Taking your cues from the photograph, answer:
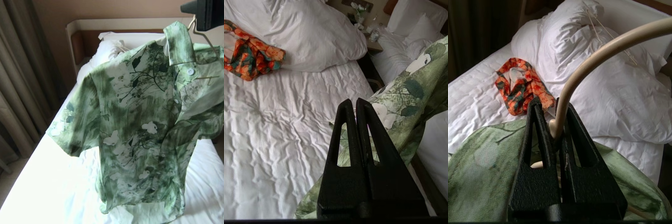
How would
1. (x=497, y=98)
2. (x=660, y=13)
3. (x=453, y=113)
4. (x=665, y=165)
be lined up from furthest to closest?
(x=665, y=165)
(x=660, y=13)
(x=497, y=98)
(x=453, y=113)

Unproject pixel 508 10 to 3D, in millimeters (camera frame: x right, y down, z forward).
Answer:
(-512, -1005, 1984)

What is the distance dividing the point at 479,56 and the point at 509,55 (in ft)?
2.854

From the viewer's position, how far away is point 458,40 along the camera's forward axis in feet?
5.840

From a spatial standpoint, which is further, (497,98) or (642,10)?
(642,10)

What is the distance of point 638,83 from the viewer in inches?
41.58

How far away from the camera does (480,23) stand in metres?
1.849

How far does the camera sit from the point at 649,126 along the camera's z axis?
1.055 meters

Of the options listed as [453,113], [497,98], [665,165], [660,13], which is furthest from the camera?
[665,165]

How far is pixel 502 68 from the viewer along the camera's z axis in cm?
120.8

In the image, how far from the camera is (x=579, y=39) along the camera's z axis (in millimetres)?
1025

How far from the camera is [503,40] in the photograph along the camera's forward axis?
7.207 ft

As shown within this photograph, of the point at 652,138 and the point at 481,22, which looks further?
the point at 481,22

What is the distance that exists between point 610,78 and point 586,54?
170mm

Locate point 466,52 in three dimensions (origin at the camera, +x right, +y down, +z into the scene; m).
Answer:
(-0.904, -0.573, 1.874)

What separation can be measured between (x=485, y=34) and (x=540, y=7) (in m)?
0.706

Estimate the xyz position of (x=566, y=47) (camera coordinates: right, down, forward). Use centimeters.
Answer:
(2.9, -31.7, 101.7)

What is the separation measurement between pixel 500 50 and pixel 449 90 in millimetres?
507

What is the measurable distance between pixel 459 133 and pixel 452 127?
1.86 inches

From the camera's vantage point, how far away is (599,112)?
101.8cm

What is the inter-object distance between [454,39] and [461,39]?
95 millimetres

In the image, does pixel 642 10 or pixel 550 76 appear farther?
pixel 642 10

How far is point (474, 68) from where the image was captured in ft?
3.986
